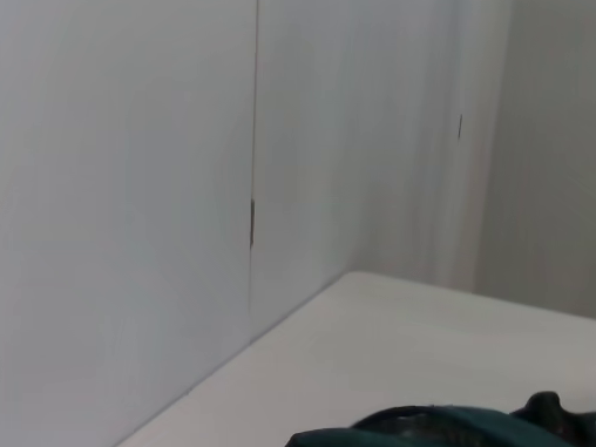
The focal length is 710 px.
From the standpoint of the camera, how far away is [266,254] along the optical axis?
2.294ft

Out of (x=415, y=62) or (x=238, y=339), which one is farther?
(x=415, y=62)

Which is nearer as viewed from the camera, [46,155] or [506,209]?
[46,155]

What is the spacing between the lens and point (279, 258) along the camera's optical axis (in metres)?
0.725

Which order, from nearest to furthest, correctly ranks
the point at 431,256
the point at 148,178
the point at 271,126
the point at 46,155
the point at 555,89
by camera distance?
the point at 46,155
the point at 148,178
the point at 271,126
the point at 431,256
the point at 555,89

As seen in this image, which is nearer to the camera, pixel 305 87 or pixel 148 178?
pixel 148 178

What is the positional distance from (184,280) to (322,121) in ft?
0.867

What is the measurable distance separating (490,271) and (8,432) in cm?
144.3

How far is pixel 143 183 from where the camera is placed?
0.506 metres

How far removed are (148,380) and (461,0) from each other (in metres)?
0.855

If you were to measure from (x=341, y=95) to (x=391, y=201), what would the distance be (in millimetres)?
268

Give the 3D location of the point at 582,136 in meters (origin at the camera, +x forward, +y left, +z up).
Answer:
(1.575, -0.627, 0.192)

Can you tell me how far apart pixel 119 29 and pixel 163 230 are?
152mm

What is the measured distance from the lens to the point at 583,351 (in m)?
0.758

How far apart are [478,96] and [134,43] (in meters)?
1.047

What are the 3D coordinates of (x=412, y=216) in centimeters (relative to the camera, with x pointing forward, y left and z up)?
(113.2, -18.2, 1.1)

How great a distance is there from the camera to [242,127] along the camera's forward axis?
24.13 inches

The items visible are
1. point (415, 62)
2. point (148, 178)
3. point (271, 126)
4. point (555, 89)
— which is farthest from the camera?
point (555, 89)

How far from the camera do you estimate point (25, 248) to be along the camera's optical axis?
41.9 cm

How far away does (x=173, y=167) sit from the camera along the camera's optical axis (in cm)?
53.4

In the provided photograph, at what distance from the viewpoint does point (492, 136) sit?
5.308 feet

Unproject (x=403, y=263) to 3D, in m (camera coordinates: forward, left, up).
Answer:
(1.141, -0.168, -0.064)

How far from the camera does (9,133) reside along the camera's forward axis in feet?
1.294
